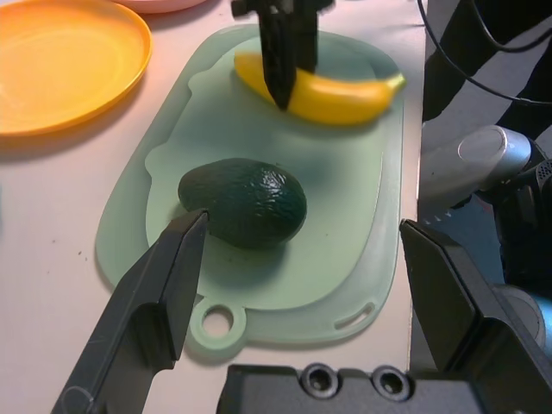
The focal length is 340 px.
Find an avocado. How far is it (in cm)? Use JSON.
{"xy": [254, 200], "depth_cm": 20.4}
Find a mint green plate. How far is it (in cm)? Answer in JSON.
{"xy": [297, 293], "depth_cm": 23.2}
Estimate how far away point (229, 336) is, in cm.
21.8
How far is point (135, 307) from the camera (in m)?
0.077
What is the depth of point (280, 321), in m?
0.223
